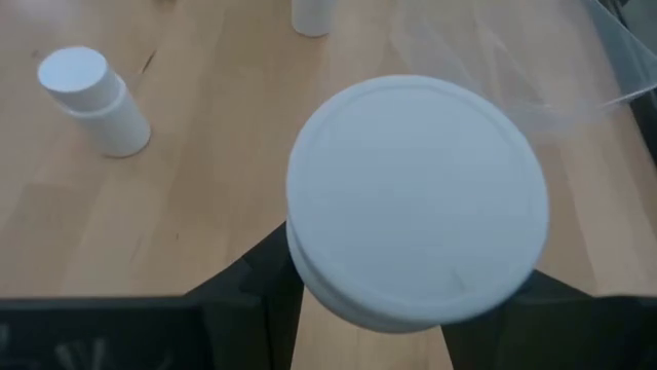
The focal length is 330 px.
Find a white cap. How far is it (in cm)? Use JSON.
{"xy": [418, 217], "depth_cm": 6.1}
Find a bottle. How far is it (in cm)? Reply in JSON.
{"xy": [80, 81], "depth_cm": 18.7}
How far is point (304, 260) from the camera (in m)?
0.065
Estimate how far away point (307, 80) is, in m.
0.299
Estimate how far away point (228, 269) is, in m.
0.070
